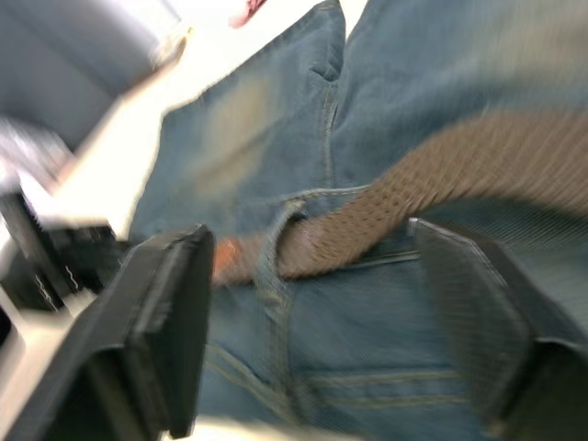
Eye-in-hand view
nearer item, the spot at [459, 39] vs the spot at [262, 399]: The spot at [262, 399].
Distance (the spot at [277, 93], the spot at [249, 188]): 119mm.
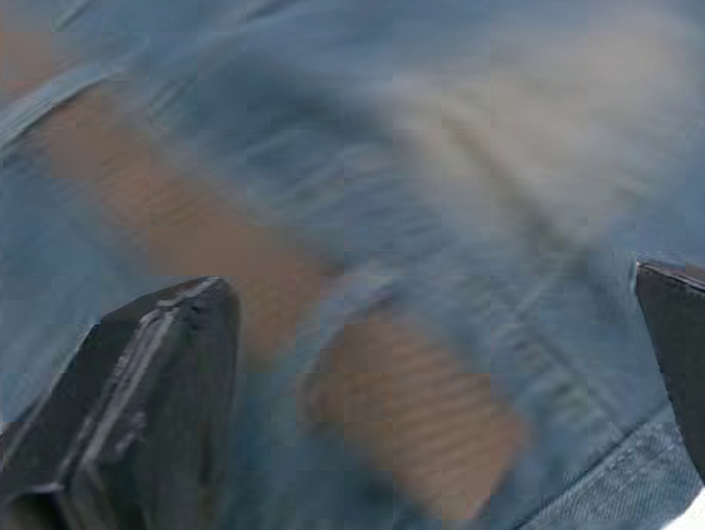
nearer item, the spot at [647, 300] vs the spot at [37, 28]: The spot at [647, 300].
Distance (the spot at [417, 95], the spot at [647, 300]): 162mm.
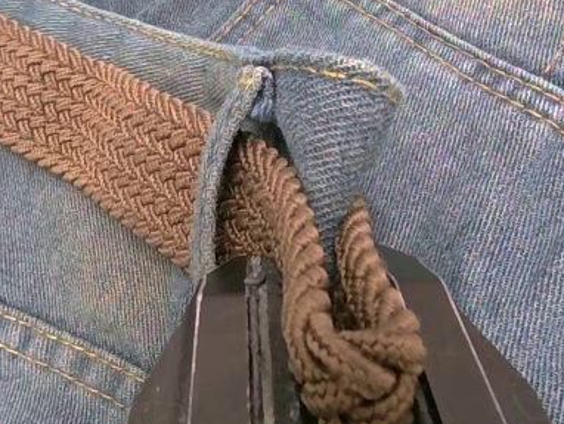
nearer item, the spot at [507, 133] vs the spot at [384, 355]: The spot at [384, 355].
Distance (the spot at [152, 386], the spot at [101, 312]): 45mm.
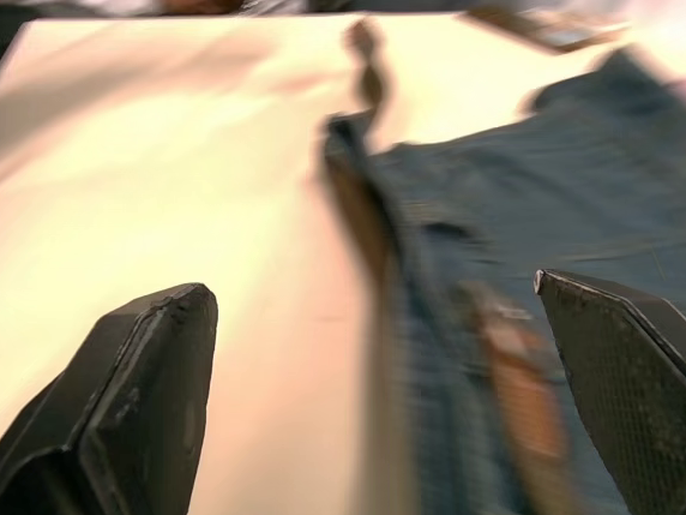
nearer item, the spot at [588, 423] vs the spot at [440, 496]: The spot at [588, 423].
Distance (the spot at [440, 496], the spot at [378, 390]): 50mm.
